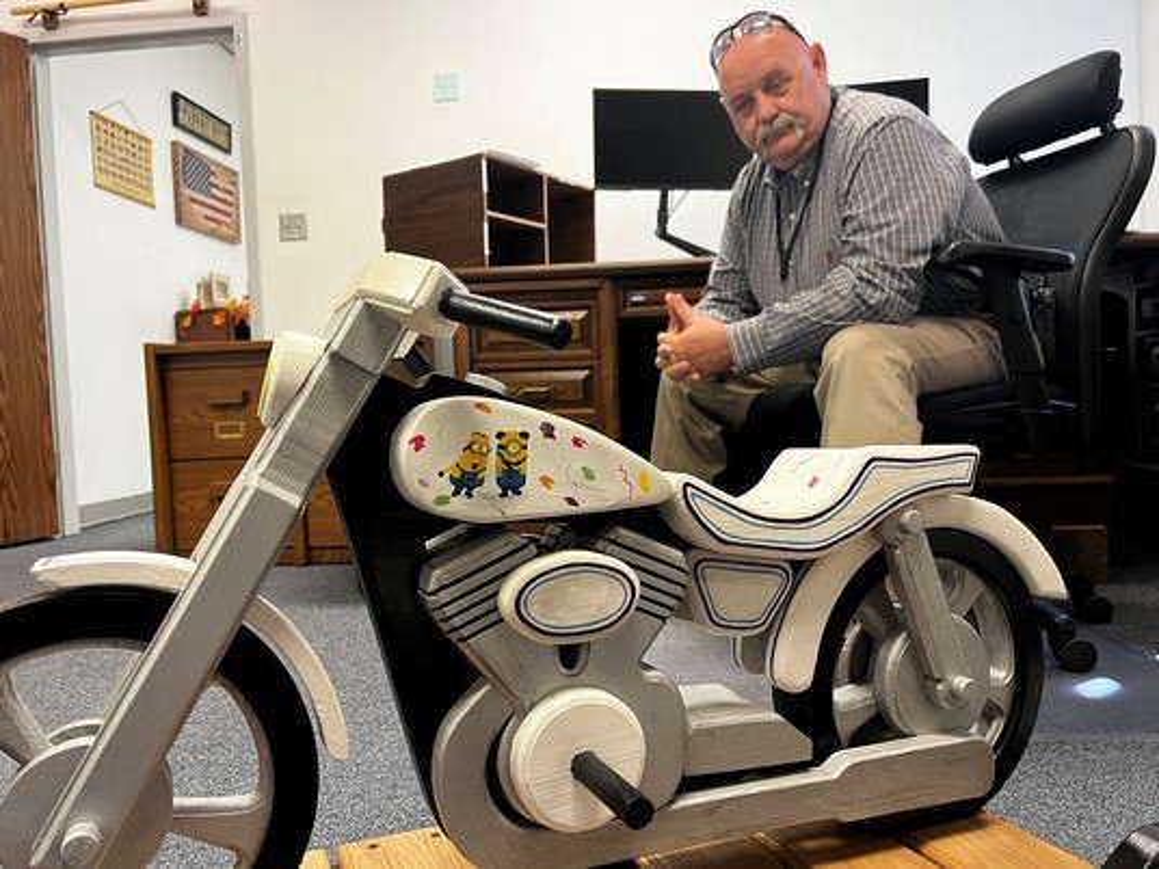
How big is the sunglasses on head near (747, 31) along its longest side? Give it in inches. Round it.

Estimated 6 in.

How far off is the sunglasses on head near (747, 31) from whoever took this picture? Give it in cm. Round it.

Close to 275 cm.

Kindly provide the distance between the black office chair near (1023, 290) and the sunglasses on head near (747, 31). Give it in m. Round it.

Around 0.71 m, point to point.

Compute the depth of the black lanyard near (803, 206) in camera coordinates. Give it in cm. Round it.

About 280 cm.

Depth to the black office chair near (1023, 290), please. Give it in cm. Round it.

Somewhere near 266 cm.

